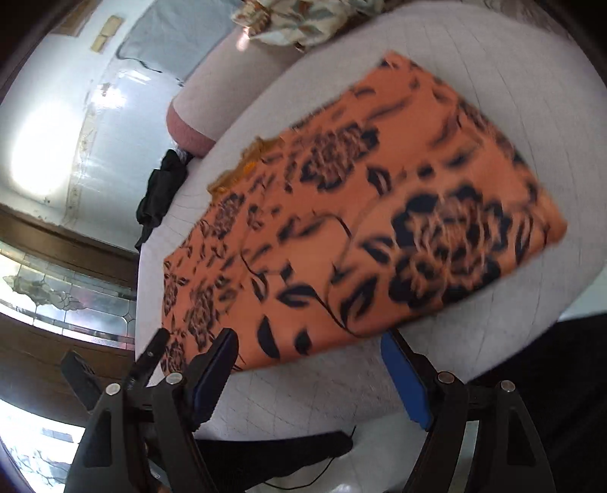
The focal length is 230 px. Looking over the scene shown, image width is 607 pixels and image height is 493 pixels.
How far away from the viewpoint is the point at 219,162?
0.468 meters

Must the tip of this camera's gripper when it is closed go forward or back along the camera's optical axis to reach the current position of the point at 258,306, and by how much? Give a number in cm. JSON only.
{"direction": "forward", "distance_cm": 4.3}

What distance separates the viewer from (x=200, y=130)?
1.853 ft

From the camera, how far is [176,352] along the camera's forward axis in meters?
0.276

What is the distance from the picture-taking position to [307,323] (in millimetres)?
142

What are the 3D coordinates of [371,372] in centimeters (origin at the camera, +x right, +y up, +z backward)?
(4.3, -7.1, -14.0)

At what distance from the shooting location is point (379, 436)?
46.7 centimetres

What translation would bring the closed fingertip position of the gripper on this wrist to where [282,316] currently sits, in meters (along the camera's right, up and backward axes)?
(-0.018, 0.002, -0.026)

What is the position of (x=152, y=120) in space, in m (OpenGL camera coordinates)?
(-0.654, 0.619, -0.676)

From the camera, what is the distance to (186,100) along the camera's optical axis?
19.69 inches

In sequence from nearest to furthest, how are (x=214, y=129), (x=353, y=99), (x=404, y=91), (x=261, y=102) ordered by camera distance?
1. (x=404, y=91)
2. (x=353, y=99)
3. (x=261, y=102)
4. (x=214, y=129)

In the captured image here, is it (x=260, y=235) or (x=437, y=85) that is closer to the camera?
(x=437, y=85)

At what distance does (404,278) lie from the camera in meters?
0.114

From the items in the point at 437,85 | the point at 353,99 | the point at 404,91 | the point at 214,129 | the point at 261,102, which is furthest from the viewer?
the point at 214,129

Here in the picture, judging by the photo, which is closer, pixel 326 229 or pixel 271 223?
pixel 326 229

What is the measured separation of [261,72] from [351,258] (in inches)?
25.28

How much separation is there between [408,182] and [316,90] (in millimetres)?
293

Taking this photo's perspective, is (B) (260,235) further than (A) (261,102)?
No

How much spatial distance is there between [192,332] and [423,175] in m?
0.278

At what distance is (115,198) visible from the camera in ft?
2.932

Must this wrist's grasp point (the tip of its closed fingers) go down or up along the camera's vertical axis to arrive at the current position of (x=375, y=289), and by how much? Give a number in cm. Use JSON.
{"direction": "up", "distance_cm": 2.4}

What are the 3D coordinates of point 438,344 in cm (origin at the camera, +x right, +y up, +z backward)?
(7.9, -4.7, -11.9)

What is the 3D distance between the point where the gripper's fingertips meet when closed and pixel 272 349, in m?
0.043

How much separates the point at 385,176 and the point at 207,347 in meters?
0.223

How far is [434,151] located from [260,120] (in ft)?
1.299

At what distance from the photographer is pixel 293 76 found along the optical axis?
38.0 centimetres

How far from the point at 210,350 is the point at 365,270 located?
90 mm
